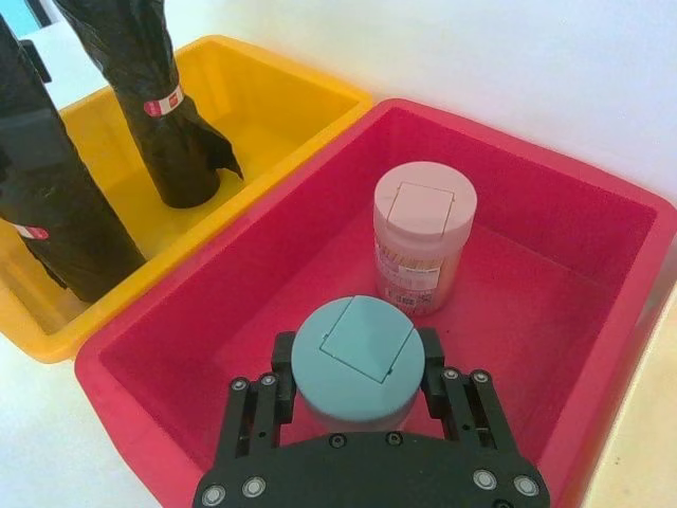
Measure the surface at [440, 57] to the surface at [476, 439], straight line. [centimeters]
22.5cm
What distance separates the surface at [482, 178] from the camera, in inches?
10.4in
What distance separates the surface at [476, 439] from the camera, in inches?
4.5in
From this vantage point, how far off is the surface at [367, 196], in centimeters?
30.2cm
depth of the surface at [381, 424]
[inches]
5.4in
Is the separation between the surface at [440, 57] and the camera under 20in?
yes
